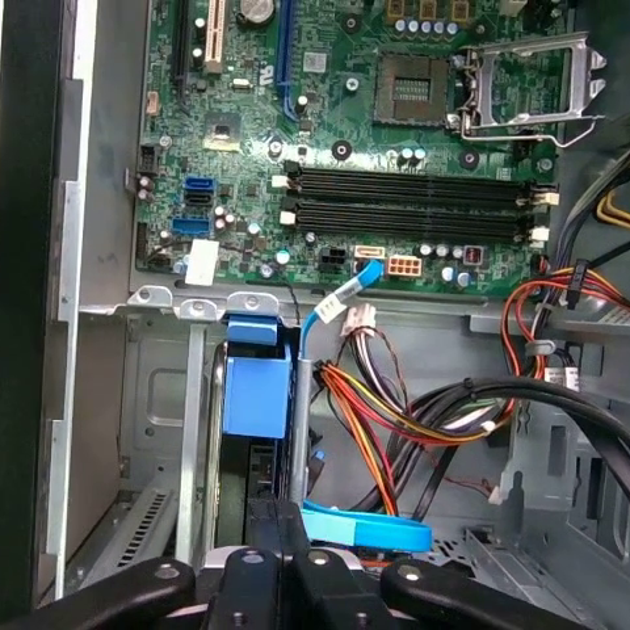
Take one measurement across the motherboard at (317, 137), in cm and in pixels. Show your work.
Actual size ≈ 24.4 cm
Opposite edges: (144, 129), (555, 150)
Apparent size = sqrt((555 - 144)^2 + (150 - 129)^2) = 412 px
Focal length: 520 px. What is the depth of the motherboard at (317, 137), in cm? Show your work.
Distance = focal length * actual size / apparent size = 520 * 24.4 / 412 = 30.8 cm
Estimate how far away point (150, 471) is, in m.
0.334
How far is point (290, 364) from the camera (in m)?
0.175
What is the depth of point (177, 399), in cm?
33.4
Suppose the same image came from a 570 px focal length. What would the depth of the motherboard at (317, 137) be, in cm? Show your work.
Distance = focal length * actual size / apparent size = 570 * 24.4 / 412 = 33.8 cm
